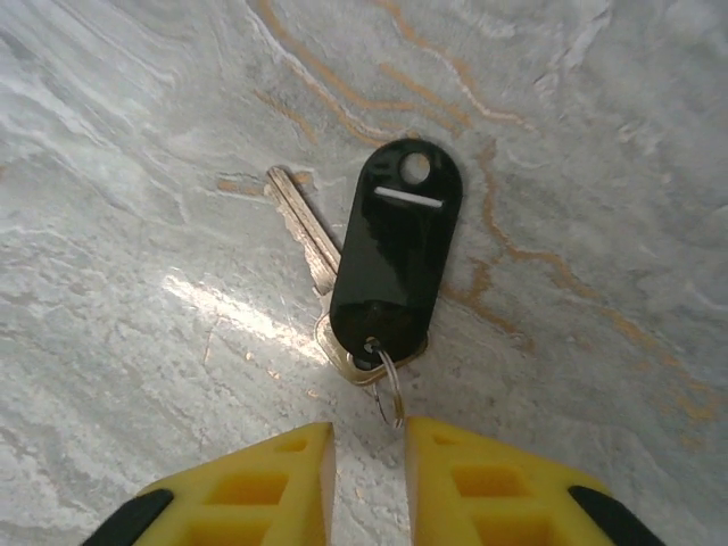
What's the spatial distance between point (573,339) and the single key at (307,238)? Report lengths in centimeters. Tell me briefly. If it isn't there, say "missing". Best guess: 6.2 centimetres.
